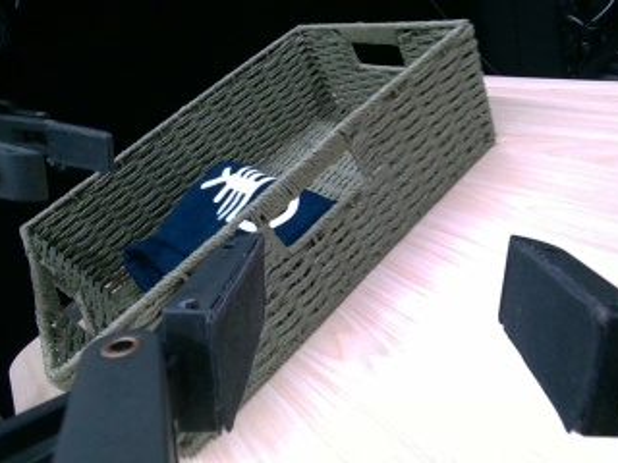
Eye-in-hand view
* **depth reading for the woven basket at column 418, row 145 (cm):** 33.7
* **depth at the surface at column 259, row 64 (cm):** 50.5
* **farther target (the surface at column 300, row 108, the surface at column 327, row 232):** surface at column 300, row 108
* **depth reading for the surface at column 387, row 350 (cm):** 29.2
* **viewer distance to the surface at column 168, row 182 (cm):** 49.0
